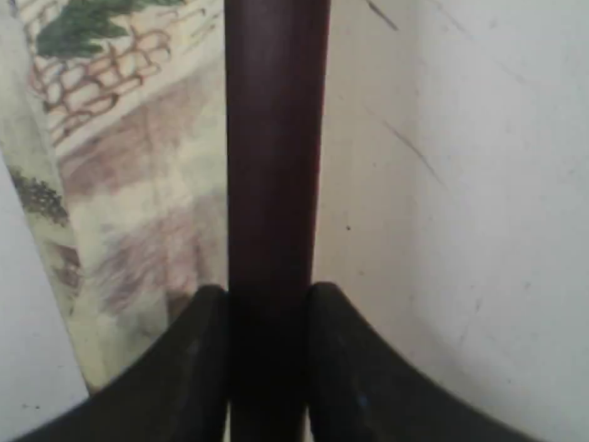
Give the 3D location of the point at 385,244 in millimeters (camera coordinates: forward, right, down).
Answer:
(139, 22, 6)

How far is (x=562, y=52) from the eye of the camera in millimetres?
120

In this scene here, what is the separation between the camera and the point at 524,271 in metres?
0.128

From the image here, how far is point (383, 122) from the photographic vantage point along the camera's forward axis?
13.6 cm

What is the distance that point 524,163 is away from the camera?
125mm

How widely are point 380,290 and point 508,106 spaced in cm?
5.2

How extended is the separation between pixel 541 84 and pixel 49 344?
163mm

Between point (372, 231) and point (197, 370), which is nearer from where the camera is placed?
point (197, 370)

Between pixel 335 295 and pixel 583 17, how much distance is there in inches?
3.01

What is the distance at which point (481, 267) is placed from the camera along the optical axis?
5.15 inches

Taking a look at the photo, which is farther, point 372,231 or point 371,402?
point 372,231

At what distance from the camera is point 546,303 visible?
4.98 inches

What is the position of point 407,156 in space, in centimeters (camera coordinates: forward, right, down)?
(13.4, 2.7, -1.5)

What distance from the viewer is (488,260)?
0.130m

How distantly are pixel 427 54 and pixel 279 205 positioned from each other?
2.31 inches

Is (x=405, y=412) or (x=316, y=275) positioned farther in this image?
(x=316, y=275)

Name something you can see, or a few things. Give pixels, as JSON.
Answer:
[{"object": "painted leaf", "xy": [79, 29]}]

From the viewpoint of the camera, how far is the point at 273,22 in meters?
0.084
